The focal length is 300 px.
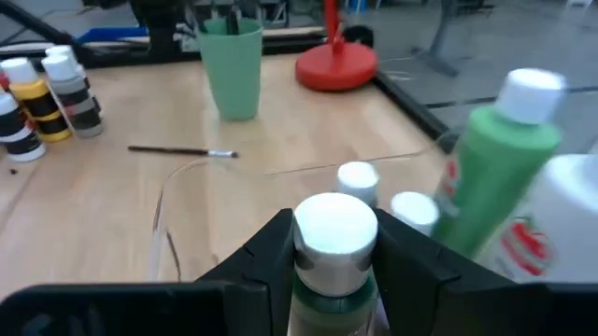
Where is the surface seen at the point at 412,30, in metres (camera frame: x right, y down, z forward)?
(1.307, -1.634, 3.517)

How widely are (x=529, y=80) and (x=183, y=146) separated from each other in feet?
1.19

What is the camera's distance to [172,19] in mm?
579

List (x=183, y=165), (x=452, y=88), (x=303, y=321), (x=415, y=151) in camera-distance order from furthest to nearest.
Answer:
(x=452, y=88)
(x=415, y=151)
(x=183, y=165)
(x=303, y=321)

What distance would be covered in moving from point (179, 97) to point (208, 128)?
0.11 metres

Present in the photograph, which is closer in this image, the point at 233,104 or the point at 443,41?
the point at 233,104

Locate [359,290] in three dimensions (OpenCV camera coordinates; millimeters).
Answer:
(19, 39, 98)

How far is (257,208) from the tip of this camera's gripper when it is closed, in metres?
0.21

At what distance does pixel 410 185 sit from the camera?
348 mm

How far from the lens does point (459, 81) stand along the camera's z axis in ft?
8.22

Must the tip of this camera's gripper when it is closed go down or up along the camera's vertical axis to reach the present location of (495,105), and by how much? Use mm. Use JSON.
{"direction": "up", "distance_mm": 58}

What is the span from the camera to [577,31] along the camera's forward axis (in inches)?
138.78

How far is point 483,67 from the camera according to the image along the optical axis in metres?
2.75

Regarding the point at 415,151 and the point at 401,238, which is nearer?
the point at 401,238

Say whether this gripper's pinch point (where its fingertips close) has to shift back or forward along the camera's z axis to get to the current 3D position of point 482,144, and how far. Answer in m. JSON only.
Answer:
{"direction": "forward", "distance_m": 0.069}

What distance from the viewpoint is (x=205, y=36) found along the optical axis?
36.7 centimetres

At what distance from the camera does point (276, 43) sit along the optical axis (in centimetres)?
66.3

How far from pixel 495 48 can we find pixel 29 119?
3819 millimetres

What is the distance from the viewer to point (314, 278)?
9.2 cm

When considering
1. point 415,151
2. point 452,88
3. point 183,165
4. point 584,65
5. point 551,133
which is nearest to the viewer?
point 551,133

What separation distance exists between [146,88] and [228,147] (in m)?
0.24

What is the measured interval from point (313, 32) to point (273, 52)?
0.13 metres

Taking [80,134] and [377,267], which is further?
[80,134]

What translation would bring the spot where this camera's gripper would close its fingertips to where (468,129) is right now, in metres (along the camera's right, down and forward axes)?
(0.093, -0.044, 0.077)

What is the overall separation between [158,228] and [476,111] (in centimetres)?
28.4

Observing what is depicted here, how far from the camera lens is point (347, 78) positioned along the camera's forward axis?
1.661 feet

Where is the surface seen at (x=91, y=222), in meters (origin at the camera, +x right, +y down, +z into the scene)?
(-0.206, 0.051, 0.297)
